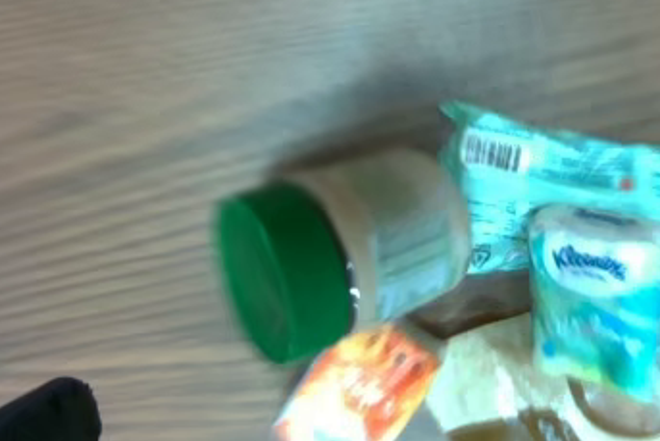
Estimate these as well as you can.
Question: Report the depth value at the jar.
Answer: 20.8 cm

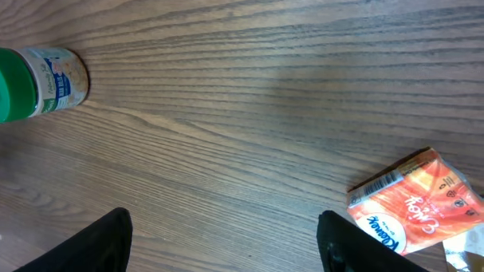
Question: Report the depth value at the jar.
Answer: 22.5 cm

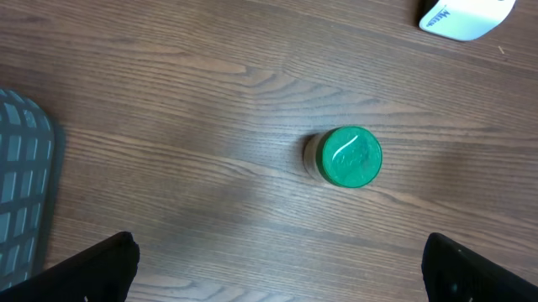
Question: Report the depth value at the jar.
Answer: 27.9 cm

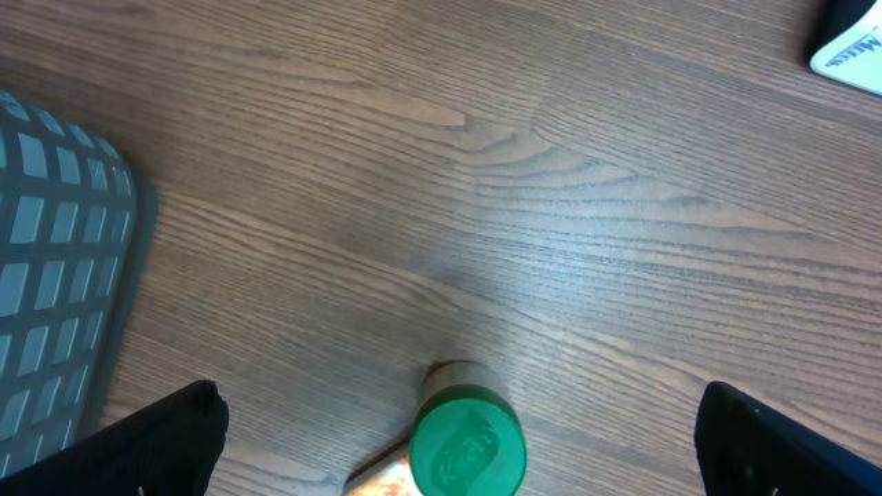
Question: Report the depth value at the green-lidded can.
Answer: 24.3 cm

